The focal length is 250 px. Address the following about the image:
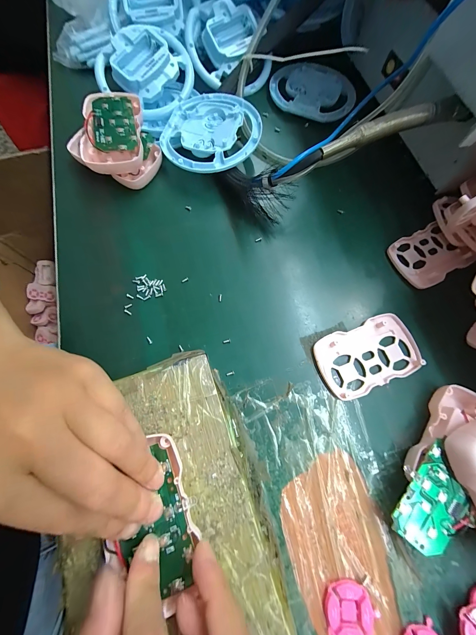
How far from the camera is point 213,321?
0.744 feet

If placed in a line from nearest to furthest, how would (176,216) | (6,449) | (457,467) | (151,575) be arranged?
(6,449) < (151,575) < (457,467) < (176,216)

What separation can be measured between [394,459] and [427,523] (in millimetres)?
39

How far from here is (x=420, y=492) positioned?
0.18 metres

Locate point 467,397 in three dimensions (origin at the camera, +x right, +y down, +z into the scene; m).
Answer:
(0.186, 0.065, 0.207)

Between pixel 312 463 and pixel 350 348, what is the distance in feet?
0.32

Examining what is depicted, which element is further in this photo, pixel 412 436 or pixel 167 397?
pixel 412 436

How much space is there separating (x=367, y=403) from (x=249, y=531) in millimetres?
129

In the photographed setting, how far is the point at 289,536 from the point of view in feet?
0.60

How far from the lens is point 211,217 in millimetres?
256

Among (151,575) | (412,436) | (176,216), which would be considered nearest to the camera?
(151,575)

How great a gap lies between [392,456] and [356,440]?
0.098ft

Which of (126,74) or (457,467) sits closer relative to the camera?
(457,467)

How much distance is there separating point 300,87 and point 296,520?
45.6cm

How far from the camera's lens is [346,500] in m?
0.19

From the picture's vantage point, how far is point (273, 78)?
318 millimetres

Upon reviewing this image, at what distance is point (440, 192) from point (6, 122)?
0.99 m

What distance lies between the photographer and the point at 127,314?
22.2 cm

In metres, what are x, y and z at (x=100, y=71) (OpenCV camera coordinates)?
(-0.149, -0.268, 0.266)

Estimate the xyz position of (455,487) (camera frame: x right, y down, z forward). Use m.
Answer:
(0.152, 0.118, 0.179)

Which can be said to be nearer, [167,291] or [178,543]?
[178,543]

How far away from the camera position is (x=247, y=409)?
206mm

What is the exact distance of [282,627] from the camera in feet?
0.50
